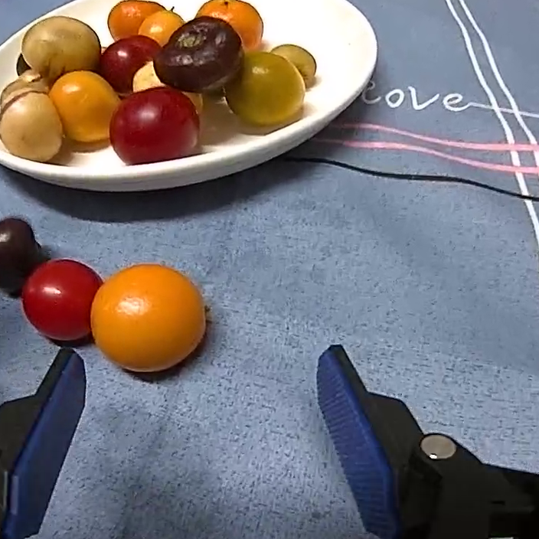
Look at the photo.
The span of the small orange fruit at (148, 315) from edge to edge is 38 mm.
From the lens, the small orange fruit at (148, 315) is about 146 mm away.
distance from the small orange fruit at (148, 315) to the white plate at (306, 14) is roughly 253 mm
